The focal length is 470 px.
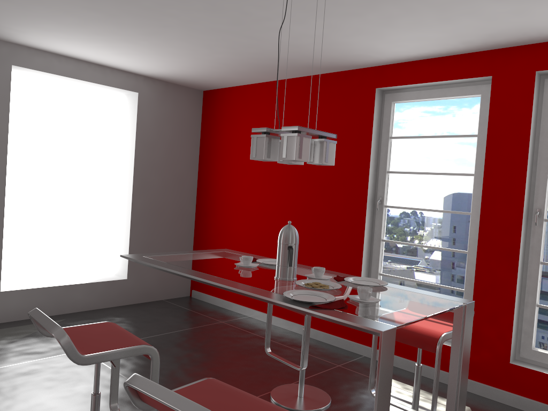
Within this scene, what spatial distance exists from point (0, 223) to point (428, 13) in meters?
4.01

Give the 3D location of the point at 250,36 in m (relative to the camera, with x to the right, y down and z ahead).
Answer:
(-0.18, -1.31, 3.66)

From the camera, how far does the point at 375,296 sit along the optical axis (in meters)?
2.08

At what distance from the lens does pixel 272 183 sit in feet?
16.7

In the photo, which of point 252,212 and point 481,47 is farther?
point 252,212

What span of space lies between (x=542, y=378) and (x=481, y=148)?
1.72 metres

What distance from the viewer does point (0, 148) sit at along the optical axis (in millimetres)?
4344

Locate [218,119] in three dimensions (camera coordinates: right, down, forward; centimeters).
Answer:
(-68, -105, 575)

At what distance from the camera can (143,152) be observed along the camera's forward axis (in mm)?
5407

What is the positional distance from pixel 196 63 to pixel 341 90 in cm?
143

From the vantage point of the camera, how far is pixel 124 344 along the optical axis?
2000 millimetres

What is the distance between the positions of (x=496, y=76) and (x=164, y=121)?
359cm

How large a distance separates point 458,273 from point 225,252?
6.45 ft

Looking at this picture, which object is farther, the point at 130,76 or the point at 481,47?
the point at 130,76

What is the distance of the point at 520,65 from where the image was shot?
344 cm

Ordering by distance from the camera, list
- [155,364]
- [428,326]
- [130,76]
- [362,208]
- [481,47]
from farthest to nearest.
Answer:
1. [130,76]
2. [362,208]
3. [481,47]
4. [428,326]
5. [155,364]

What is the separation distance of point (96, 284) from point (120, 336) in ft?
10.8

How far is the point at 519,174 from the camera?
3424 mm

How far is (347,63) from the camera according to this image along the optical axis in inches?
167

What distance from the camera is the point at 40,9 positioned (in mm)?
3398

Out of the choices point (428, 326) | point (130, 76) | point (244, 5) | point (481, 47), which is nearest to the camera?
point (428, 326)

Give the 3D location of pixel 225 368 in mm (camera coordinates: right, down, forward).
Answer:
(-382, 1284, 3740)
